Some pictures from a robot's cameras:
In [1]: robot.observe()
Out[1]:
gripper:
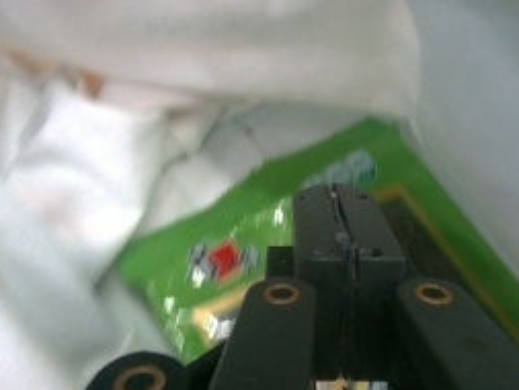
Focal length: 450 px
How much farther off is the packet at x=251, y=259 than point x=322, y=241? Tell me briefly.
Around 0.065 m, I think.
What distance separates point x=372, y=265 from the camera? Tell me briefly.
Depth: 0.075 m.
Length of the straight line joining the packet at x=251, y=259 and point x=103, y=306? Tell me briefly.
That's roughly 0.054 m.
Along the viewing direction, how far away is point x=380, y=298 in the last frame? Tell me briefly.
I'd say 0.076 m.
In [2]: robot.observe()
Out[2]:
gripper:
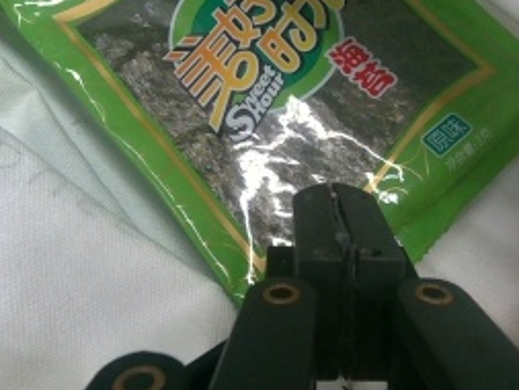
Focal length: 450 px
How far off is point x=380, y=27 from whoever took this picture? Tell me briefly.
The depth is 0.125 m.
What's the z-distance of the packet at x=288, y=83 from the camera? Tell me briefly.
About 0.124 m.
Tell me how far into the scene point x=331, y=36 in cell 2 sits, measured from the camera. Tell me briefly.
Approximately 0.127 m.
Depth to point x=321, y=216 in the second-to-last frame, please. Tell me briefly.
Looks like 0.093 m.
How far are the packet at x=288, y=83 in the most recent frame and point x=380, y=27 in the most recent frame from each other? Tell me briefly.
0.032 m
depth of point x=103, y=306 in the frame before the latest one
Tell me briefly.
Looks like 0.156 m.
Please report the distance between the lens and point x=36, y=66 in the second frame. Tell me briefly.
Close to 0.150 m.
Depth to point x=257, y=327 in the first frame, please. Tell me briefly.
It's roughly 0.063 m from the lens.
